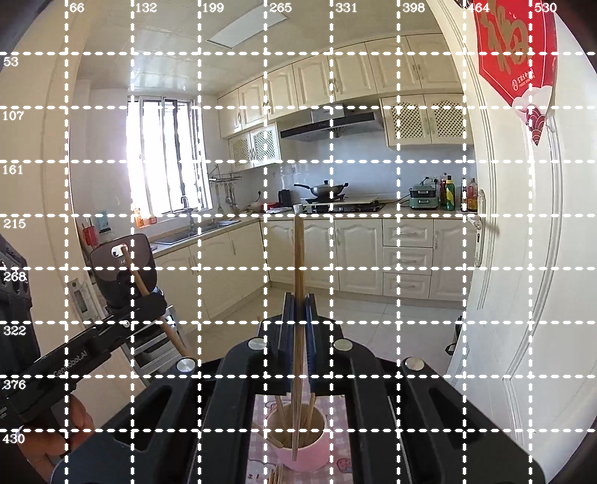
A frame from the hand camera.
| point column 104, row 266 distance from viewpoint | 2.0 ft |
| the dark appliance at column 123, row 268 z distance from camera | 2.2 ft |
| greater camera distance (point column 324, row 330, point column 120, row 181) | Point column 120, row 181 |
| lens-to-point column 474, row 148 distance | 4.4 ft |
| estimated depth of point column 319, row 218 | 6.4 ft |
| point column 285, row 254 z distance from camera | 7.4 ft |
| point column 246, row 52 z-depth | 4.9 ft |
